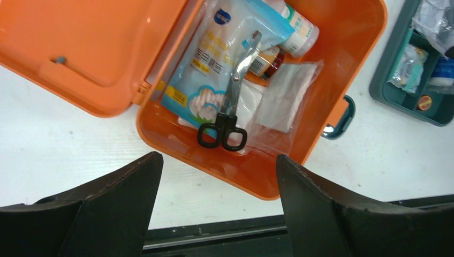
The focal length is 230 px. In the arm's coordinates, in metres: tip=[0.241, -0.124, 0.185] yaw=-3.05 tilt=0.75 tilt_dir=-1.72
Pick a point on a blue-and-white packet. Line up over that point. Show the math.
Blue-and-white packet: pixel (214, 59)
Spot straight below the gripper: (196, 125)
Offset right in the image: about 0.018 m
Offset up in the image: about 0.079 m
Image right, in the arm's axes = (cos(yaw), sin(yaw)) = (cos(-3.05), sin(-3.05)) = (-0.996, -0.091)
Image up, in the arm's axes = (-sin(yaw), cos(yaw)) = (0.091, -0.996)
Move = offset right * image right + offset up * image up = 0.018 * (-0.996, -0.091) + 0.079 * (0.091, -0.996) = (-0.011, -0.080) m
Target = tip + move = (0.241, -0.124) + (-0.011, -0.080) = (0.230, -0.204) m
Length of the move = sqrt((-0.011)^2 + (-0.080)^2) = 0.081 m
Lined up before moving (within 0.02 m)? 0.081 >= 0.02, so no
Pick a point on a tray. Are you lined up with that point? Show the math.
Tray: pixel (396, 98)
Spot straight below the gripper: (196, 125)
Offset right in the image: about 0.330 m
Offset up in the image: about 0.035 m
Image right, in the arm's axes = (cos(yaw), sin(yaw)) = (cos(-3.05), sin(-3.05)) = (-0.996, -0.091)
Image up, in the arm's axes = (-sin(yaw), cos(yaw)) = (0.091, -0.996)
Move = offset right * image right + offset up * image up = 0.330 * (-0.996, -0.091) + 0.035 * (0.091, -0.996) = (-0.325, -0.065) m
Target = tip + move = (0.241, -0.124) + (-0.325, -0.065) = (-0.084, -0.189) m
Length of the move = sqrt((-0.325)^2 + (-0.065)^2) = 0.331 m
Lined up (within 0.02 m)? 0.331 >= 0.02, so no
